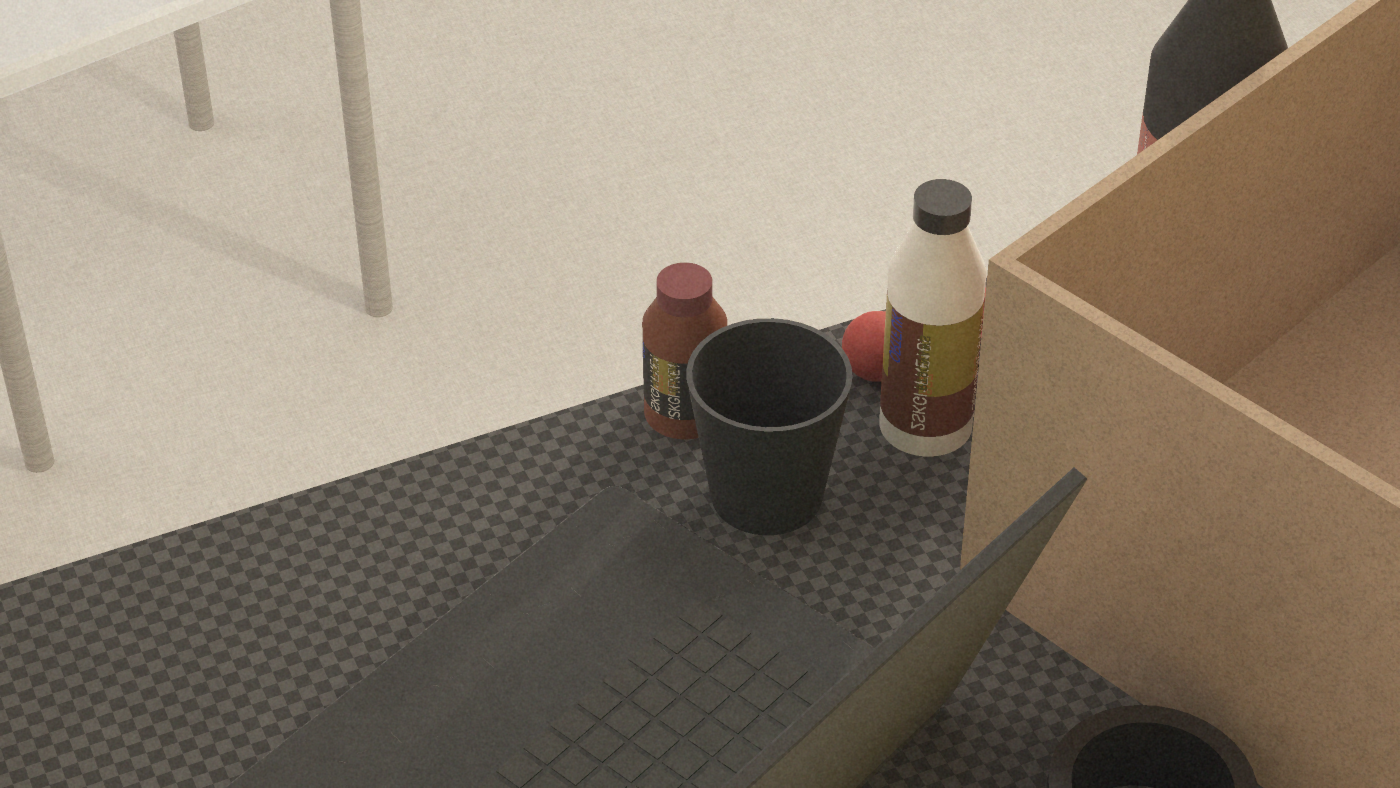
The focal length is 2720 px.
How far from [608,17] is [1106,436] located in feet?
6.38

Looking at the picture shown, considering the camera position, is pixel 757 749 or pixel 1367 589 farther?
pixel 757 749

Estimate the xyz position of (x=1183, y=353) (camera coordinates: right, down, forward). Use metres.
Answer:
(0.262, -0.022, 1.470)

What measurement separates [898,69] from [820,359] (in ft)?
5.50

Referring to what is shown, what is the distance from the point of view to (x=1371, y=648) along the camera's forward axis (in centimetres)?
121.5

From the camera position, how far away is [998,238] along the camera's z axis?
9.366 ft

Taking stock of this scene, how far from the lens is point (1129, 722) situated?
129.3 cm

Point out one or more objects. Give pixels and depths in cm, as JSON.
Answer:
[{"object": "bottle", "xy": [675, 344], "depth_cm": 145.6}]

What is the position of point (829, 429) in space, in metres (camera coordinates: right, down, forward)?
(0.067, 0.018, 1.399)

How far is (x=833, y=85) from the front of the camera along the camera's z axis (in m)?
3.05

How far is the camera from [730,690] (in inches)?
53.35

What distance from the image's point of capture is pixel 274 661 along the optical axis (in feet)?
4.55

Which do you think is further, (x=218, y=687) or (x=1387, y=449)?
(x=1387, y=449)

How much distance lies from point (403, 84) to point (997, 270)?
6.108ft

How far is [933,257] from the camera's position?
140.6 centimetres

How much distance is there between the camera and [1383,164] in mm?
1540

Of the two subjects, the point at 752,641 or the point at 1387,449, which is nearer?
the point at 752,641

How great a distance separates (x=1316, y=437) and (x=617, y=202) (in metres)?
1.48
